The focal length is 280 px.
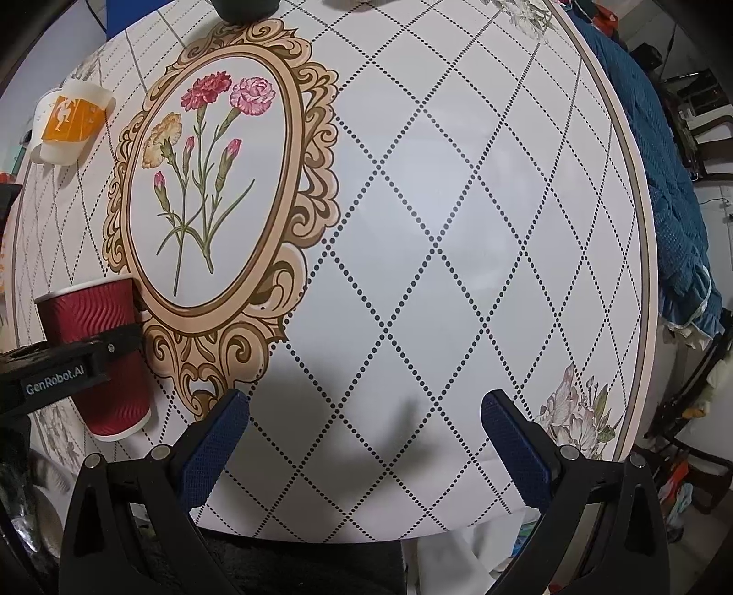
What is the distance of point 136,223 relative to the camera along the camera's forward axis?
0.143m

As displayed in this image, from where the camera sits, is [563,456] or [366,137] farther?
[366,137]

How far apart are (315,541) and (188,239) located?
0.253 meters

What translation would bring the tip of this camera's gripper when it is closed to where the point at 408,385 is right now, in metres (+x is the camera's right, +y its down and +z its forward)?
(0.026, 0.010, 0.041)

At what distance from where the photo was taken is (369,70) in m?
0.140

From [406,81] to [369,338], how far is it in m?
0.174

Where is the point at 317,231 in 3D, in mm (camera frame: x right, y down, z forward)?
(-26, -44, 153)

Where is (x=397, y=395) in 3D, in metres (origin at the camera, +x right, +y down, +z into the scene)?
(0.021, 0.053, 0.171)

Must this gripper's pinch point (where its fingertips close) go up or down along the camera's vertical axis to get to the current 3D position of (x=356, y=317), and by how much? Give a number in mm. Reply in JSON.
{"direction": "up", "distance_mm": 32}

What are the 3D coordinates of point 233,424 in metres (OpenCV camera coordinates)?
(-0.050, 0.044, 0.094)

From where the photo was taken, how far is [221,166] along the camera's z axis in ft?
0.471

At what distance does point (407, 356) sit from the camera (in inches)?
6.62

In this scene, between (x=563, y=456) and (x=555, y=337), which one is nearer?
(x=563, y=456)

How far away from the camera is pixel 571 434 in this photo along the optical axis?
18.3 centimetres

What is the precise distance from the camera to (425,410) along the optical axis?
173 millimetres

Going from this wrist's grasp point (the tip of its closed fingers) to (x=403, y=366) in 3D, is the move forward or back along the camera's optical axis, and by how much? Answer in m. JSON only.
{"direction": "forward", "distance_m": 0.039}

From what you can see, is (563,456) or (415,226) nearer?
(563,456)

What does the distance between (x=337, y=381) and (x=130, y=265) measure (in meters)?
0.167

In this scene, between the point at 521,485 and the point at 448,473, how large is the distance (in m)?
0.129

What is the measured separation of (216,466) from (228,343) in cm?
9.4

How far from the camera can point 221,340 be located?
15.7 centimetres

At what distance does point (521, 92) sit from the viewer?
0.147 metres

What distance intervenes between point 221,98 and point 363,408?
0.760 feet

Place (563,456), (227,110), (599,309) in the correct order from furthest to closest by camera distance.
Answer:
(599,309)
(227,110)
(563,456)

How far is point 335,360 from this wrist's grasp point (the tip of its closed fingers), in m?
0.042

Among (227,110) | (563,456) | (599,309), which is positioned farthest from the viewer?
(599,309)

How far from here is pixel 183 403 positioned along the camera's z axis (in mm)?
161
